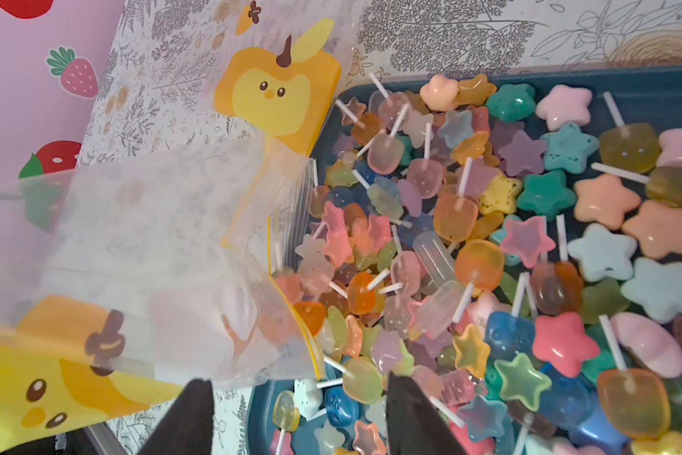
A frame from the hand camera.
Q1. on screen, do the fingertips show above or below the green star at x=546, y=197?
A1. below

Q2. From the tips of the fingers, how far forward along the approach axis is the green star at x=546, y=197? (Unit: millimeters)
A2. 99

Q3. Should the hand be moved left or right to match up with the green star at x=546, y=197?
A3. right

